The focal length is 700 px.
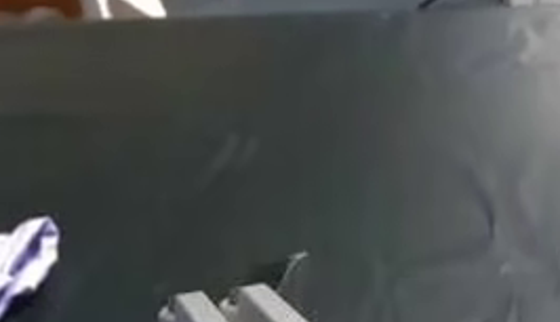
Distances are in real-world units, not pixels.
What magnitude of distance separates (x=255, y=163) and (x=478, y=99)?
169 millimetres

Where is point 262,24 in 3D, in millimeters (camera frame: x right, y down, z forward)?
(-16, -132, 674)

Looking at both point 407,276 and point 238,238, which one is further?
point 238,238

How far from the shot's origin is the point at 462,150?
45.6cm

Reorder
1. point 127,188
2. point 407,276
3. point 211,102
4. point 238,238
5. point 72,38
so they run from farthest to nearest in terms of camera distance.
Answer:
point 72,38, point 211,102, point 127,188, point 238,238, point 407,276

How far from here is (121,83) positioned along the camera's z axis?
0.629 m

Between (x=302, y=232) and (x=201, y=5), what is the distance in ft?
8.334

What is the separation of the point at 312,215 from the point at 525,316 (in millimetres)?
148

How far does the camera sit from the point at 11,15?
1533 millimetres

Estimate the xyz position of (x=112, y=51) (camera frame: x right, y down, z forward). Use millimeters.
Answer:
(-154, -105, 684)

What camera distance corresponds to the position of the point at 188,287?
1.341ft

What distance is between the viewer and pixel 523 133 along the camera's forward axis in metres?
0.455

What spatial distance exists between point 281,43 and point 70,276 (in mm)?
289

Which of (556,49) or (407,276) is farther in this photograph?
(556,49)

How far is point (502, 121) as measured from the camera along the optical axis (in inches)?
18.63

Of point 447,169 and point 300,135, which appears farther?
point 300,135

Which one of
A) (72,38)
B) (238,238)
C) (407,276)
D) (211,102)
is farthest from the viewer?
(72,38)

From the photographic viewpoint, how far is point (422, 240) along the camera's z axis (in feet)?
1.298

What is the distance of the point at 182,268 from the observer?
423 millimetres

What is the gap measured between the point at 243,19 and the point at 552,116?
0.339 m

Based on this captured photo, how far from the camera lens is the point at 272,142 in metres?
0.510

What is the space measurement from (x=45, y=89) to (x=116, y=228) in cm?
23.4

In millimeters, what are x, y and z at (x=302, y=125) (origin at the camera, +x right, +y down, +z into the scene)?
(18, -27, 520)
